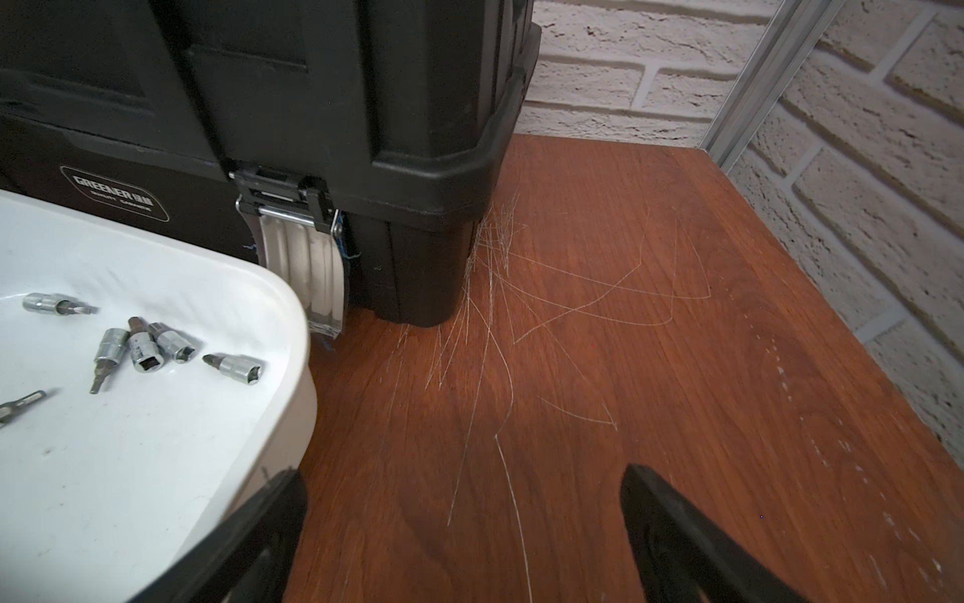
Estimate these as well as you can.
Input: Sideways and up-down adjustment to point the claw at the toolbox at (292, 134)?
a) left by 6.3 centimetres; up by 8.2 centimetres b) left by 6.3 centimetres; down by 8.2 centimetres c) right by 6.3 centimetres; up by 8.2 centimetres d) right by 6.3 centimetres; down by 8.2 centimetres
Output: a
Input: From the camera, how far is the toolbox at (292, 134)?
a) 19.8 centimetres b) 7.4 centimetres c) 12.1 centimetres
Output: c
